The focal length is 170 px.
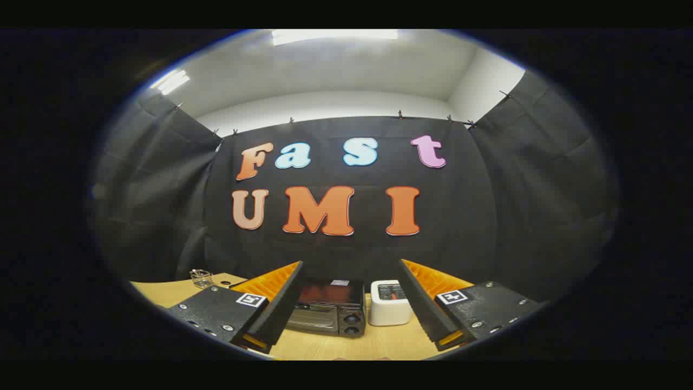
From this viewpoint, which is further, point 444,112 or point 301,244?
point 444,112

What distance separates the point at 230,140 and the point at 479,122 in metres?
1.977

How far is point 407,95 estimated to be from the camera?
6.703 feet

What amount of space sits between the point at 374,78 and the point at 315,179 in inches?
81.29

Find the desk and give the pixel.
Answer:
[378, 340]

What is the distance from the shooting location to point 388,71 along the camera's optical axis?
1.684 m

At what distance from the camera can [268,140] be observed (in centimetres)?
106.8

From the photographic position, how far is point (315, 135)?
3.392 feet

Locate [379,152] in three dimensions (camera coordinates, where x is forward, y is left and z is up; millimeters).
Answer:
(948, -160, 300)

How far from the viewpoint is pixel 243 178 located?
3.259 feet

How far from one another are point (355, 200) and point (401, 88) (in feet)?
7.431

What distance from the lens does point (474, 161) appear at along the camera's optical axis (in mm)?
861

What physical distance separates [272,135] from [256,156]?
211mm

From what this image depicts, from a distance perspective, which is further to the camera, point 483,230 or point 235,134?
point 235,134

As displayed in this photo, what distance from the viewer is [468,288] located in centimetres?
7.0

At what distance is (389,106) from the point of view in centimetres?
194.3

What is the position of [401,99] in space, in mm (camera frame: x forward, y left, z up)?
(2001, -710, 1595)

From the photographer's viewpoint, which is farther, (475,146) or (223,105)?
(223,105)
